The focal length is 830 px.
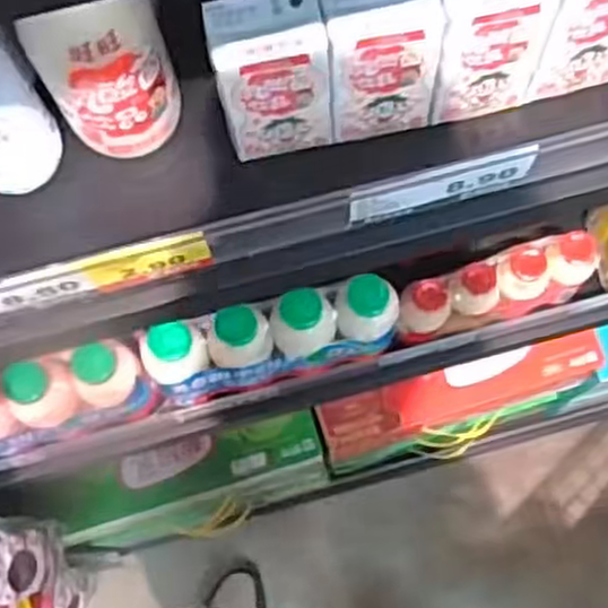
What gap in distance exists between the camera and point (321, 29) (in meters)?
0.36

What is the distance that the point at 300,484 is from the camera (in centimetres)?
117.5

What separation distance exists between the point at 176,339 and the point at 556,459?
92.3 centimetres

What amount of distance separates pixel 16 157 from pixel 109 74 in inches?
2.77

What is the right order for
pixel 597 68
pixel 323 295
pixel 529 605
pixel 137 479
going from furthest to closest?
1. pixel 529 605
2. pixel 137 479
3. pixel 323 295
4. pixel 597 68

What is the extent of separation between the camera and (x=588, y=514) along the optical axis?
53.14 inches

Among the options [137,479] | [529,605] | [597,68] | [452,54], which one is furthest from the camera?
[529,605]

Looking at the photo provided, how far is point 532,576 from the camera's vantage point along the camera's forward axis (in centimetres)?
134.2

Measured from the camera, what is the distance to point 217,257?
41.4 cm

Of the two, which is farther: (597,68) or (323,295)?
(323,295)

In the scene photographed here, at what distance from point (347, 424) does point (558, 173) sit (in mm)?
583

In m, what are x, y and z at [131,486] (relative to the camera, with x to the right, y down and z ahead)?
(-0.193, 0.206, 0.926)

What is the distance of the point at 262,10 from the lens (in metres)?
0.37

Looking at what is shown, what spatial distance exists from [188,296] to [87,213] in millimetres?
66

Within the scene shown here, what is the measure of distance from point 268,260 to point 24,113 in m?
0.13

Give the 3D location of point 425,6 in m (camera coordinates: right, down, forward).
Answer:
(0.052, -0.125, 0.366)

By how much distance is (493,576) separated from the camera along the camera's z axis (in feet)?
4.39

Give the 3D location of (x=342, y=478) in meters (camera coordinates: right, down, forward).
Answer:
(0.060, 0.267, 1.243)

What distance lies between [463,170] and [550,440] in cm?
105.0

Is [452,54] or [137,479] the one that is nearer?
[452,54]

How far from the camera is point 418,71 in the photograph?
15.49 inches

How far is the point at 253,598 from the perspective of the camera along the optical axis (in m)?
1.31
